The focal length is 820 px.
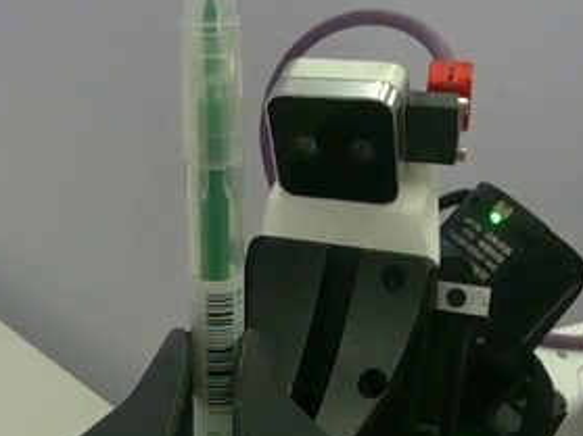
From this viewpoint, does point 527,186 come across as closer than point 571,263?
No

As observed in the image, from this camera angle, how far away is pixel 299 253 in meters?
0.250

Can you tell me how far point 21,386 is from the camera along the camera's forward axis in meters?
0.753

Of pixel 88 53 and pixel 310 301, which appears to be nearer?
pixel 310 301

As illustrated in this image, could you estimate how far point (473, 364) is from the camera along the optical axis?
339mm

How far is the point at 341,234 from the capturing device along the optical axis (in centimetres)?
26.8

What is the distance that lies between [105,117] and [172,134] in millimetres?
74

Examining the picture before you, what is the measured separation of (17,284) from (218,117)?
79.7 cm

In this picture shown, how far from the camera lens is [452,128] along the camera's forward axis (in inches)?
10.18

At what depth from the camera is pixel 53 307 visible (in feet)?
2.822

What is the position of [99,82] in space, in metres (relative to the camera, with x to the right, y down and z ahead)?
(-0.196, -0.138, 0.828)

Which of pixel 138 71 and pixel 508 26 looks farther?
pixel 138 71

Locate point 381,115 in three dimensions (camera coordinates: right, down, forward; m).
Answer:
(0.027, -0.031, 0.248)

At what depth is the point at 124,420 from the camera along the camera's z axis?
101mm

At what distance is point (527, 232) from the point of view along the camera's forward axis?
0.319 meters

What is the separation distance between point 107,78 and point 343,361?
2.157 ft

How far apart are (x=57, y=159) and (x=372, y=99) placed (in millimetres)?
657

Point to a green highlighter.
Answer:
[212, 165]
